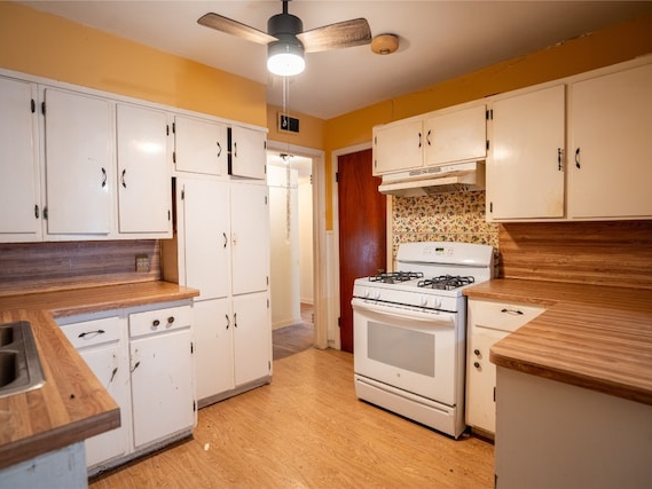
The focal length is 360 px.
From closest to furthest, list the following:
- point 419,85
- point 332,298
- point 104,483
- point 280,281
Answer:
1. point 104,483
2. point 419,85
3. point 332,298
4. point 280,281

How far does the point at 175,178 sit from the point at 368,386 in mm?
2037

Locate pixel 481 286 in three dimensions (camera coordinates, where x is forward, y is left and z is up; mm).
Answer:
(2303, -1009, -274)

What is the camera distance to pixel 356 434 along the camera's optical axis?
2291mm

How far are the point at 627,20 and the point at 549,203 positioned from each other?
46.2 inches

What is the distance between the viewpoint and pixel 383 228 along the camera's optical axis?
3472 mm

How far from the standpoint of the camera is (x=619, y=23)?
7.07 feet

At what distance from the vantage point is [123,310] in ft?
6.43

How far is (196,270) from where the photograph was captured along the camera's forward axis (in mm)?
2527

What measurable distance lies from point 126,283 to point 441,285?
84.6 inches

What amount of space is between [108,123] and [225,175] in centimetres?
80

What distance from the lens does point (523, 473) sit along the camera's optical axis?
1.14 m

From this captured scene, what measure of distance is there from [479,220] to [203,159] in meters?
2.14

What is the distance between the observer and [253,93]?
293 cm

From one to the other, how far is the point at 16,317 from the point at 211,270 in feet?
3.85

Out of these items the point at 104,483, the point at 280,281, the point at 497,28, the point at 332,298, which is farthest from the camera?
the point at 280,281

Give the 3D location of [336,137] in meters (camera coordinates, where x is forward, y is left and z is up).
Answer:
(3.84, -0.11, 1.15)

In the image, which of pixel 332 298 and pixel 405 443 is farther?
pixel 332 298

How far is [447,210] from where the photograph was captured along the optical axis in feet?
9.73

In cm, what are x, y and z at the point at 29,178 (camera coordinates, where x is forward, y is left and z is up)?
(194, 161, 36)

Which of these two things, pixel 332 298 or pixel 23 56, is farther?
pixel 332 298

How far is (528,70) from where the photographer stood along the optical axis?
2519 mm

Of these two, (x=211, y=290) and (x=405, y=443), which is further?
(x=211, y=290)
